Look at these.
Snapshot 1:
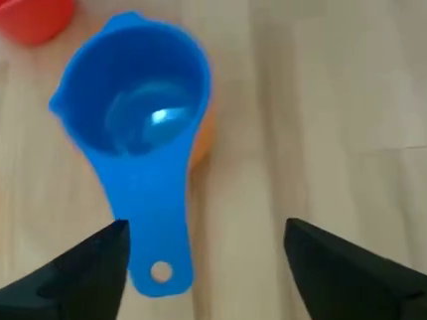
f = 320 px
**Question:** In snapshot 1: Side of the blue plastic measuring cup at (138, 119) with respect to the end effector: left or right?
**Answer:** left

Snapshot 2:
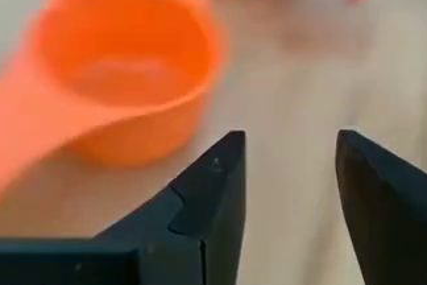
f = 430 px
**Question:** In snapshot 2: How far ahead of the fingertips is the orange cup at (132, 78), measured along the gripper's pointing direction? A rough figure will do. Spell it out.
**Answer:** one hundred twenty-one millimetres

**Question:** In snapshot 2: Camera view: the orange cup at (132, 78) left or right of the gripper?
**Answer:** left

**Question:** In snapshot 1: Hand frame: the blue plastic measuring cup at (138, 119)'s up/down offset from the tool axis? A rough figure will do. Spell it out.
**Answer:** twenty-three millimetres up

